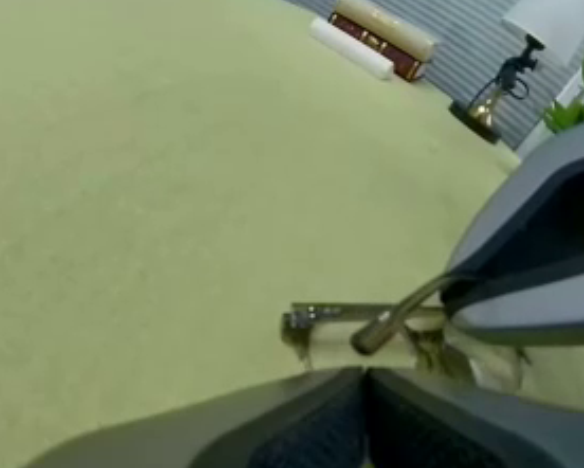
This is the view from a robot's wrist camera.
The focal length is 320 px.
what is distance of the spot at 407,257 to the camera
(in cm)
18 cm
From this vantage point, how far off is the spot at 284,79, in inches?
12 in
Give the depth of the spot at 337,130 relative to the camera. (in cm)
27 cm
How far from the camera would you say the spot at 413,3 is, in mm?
779 mm
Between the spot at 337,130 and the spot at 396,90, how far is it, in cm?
29 cm
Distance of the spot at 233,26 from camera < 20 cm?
no
